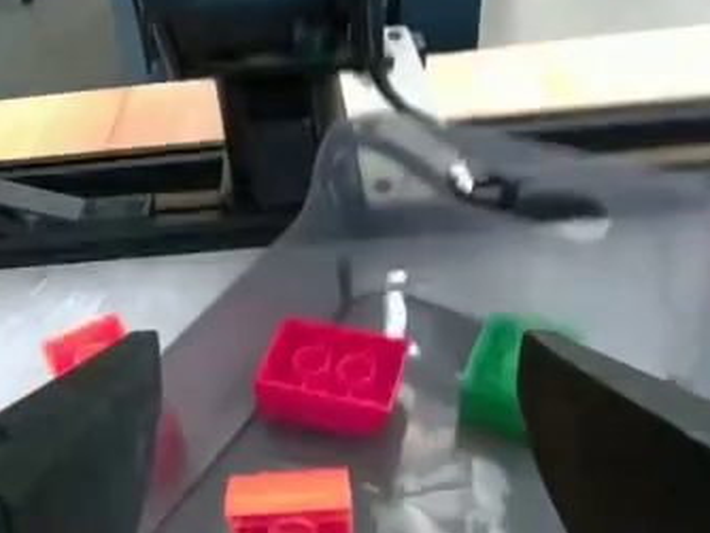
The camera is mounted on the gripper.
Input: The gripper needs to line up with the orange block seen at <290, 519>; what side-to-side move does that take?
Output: Left by 5 mm.
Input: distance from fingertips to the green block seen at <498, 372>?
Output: 147 mm.
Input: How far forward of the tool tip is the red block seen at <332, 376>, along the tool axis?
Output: 112 mm.
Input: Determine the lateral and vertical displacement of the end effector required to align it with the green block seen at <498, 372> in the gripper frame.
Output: Right by 69 mm; down by 67 mm.
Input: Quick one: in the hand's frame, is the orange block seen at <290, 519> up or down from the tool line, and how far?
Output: Down by 70 mm.
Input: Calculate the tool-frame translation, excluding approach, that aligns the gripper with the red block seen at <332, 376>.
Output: Right by 12 mm; down by 69 mm.
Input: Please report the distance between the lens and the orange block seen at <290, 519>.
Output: 175 mm.
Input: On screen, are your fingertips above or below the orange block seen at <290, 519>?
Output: Above.
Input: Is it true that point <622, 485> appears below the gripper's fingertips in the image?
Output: Yes.
